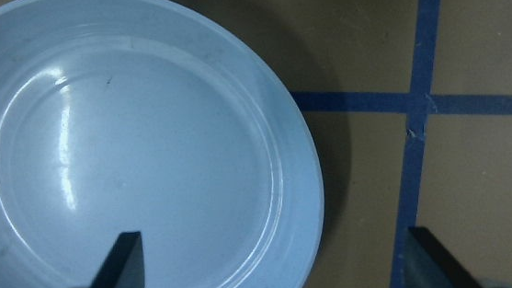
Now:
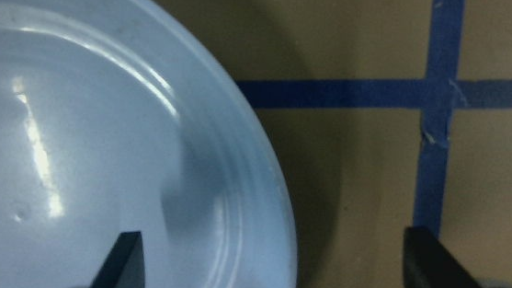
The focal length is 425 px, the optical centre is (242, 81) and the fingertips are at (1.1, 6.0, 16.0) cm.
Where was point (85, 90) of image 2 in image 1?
[177, 95]
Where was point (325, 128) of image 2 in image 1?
[341, 125]
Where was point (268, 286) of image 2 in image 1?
[301, 233]
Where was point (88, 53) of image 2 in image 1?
[182, 70]
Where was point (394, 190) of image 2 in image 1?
[387, 169]
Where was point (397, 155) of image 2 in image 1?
[390, 145]
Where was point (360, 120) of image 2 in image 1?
[365, 120]
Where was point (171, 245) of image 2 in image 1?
[229, 205]
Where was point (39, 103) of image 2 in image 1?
[144, 104]
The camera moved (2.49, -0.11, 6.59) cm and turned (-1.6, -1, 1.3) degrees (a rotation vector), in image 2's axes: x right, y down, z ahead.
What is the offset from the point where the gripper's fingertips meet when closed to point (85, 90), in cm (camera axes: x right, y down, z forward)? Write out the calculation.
In image 1: (177, 95)
Lens distortion: small
Without the rotation = (177, 95) rotated by (1.6, 1, -1.3) degrees = (185, 84)
Parallax in x = 185 - 85 = 100 px
Pixels from centre = 185 - 242 = -57 px
Depth = (focal length · move right - pixels from centre · move ahead) / parallax = (425 · 2.49 - (-57) · 6.59) / 100 = (1058.25 - (-375.63)) / 100 = 1433.88 / 100 = 14.3 cm
Right of the camera = (x - centre x) · depth / focal length = (85 - 242) · 14.3 / 425 = -5.3 cm
Down from the camera = (y - centre y) · depth / focal length = (90 - 81) · 14.3 / 425 = 0.3 cm
Offset = (right, down, depth) - fingertips = (-5.3, 0.3, 14.3) - (1.1, 6.0, 16.0) = (-6.4, -5.7, -1.7) cm
Would the fingertips close on that exact spot? no
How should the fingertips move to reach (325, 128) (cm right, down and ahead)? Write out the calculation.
In image 1: (341, 125)
Lens distortion: small
Without the rotation = (341, 125) rotated by (1.6, 1, -1.3) degrees = (349, 111)
Parallax in x = 349 - 325 = 24 px
Pixels from centre = 349 - 242 = 107 px
Depth = (focal length · move right - pixels from centre · move ahead) / parallax = (425 · 2.49 - 107 · 6.59) / 24 = (1058.25 - 705.13) / 24 = 353.12 / 24 = 14.7 cm
Right of the camera = (x - centre x) · depth / focal length = (325 - 242) · 14.7 / 425 = 2.9 cm
Down from the camera = (y - centre y) · depth / focal length = (128 - 81) · 14.7 / 425 = 1.6 cm
Offset = (right, down, depth) - fingertips = (2.9, 1.6, 14.7) - (1.1, 6.0, 16.0) = (1.8, -4.4, -1.3) cm
Would the fingertips close on that exact spot? no
